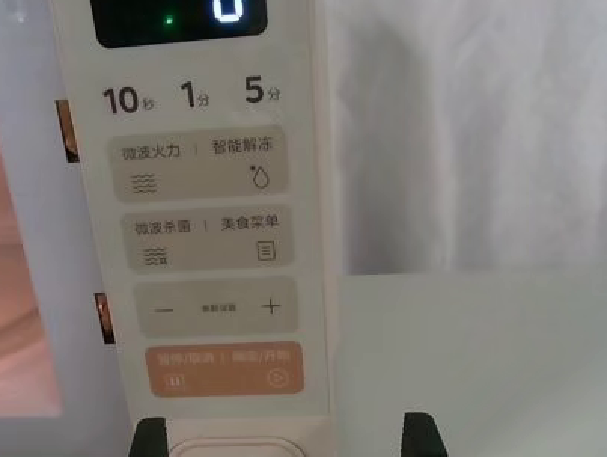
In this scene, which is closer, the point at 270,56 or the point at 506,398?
the point at 270,56

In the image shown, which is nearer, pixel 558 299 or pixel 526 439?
pixel 526 439

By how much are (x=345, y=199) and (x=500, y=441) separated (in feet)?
0.95

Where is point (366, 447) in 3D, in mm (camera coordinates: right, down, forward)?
(32, 112, 307)

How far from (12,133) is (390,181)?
401mm

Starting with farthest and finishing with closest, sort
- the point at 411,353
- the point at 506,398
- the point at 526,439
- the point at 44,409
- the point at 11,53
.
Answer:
the point at 411,353
the point at 506,398
the point at 526,439
the point at 44,409
the point at 11,53

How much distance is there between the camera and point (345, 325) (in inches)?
16.53

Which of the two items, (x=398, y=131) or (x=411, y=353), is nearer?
(x=411, y=353)

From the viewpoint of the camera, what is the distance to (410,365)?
37.2 centimetres

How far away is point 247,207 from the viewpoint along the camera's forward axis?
0.20 m

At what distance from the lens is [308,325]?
215mm

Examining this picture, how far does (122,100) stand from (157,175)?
0.03 meters

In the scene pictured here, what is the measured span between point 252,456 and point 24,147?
0.478ft

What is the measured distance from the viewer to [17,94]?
0.606 ft

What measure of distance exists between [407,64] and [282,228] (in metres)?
0.35

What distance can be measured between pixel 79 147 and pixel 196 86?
0.04m

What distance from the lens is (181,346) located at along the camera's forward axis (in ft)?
0.71

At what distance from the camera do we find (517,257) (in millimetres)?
572

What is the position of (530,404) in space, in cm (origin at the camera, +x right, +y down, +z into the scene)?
(12.5, 9.7, 33.4)

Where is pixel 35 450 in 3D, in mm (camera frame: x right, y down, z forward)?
(-127, 105, 270)

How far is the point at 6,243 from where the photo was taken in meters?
0.46

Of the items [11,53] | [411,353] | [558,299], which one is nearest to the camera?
[11,53]

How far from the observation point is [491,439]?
31.0 centimetres
